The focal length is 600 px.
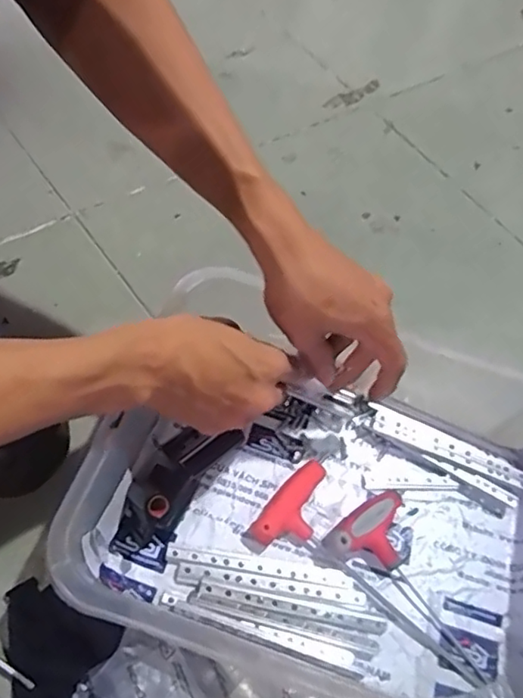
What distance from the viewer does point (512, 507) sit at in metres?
0.47

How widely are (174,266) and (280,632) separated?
33.9cm

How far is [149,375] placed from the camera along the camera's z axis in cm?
36.0

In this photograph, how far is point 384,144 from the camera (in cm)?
73.1

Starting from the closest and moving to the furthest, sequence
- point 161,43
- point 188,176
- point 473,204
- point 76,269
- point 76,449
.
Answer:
1. point 161,43
2. point 188,176
3. point 76,449
4. point 76,269
5. point 473,204

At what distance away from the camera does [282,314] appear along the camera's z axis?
0.41 m

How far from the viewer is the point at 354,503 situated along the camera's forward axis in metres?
0.46

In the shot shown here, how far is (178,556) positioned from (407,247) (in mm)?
412

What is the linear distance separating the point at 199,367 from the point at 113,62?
0.18m

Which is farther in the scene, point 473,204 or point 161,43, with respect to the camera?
point 473,204

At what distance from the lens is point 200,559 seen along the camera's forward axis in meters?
0.41

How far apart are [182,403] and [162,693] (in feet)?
0.56

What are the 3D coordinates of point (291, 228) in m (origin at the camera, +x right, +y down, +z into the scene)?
(0.019, -0.075, 0.382)

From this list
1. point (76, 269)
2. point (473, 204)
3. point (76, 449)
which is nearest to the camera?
point (76, 449)

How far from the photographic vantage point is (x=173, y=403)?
383 millimetres

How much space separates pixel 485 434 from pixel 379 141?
39.5 cm

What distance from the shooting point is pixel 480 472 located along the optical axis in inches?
18.71

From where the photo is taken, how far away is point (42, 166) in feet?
1.99

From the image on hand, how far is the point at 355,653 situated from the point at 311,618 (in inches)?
1.46

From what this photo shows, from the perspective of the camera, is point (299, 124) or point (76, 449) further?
point (299, 124)

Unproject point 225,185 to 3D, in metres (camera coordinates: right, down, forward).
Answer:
(-0.022, -0.100, 0.371)

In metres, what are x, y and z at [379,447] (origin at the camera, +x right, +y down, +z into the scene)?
(0.098, 0.082, 0.494)

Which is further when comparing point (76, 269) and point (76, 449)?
point (76, 269)
